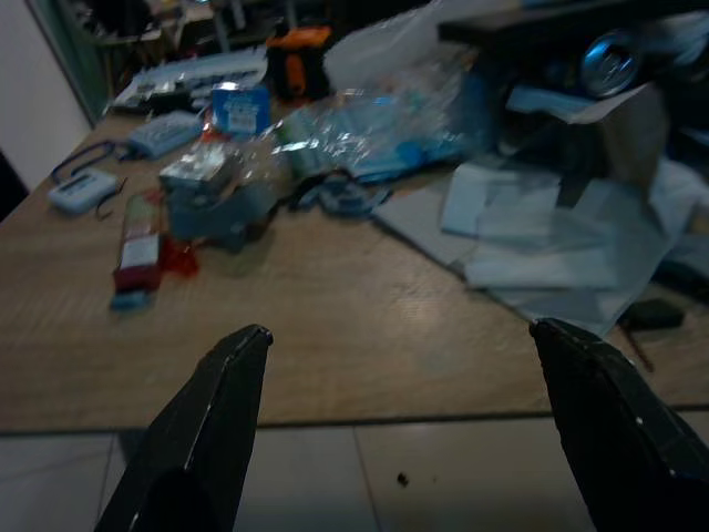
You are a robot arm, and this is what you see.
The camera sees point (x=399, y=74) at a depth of 20 in.
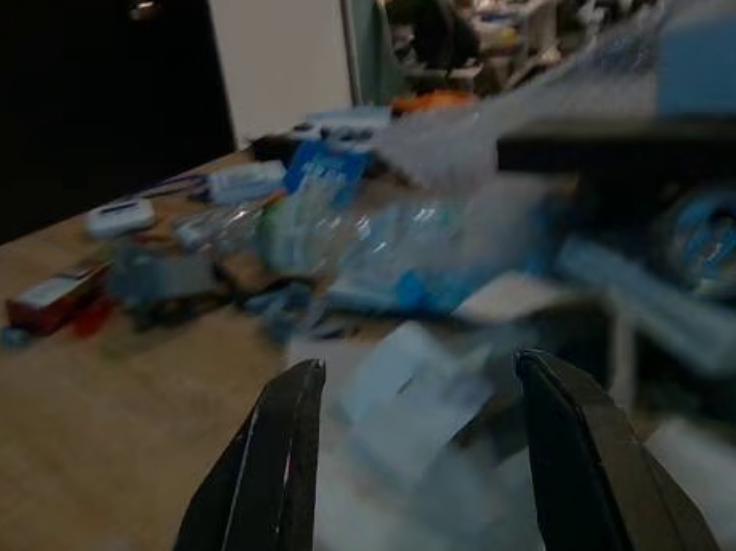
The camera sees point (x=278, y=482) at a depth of 3 in.
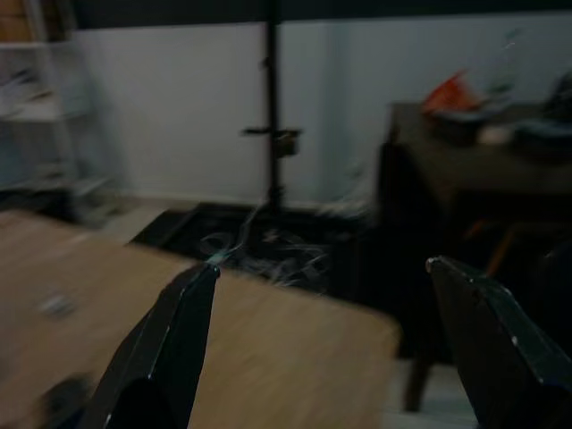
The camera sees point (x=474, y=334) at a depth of 3 in.
